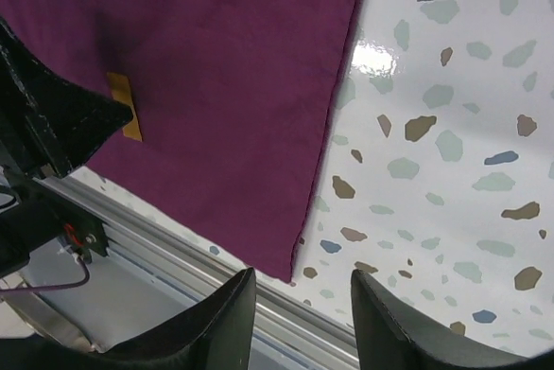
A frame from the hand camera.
Input: What lateral correction lines the TCP up with the small orange-brown strip in m?
Output: Left 0.156 m
Input: How far forward of the tool tip is the small orange-brown strip, along the tool axis in m?
Output: 0.212 m
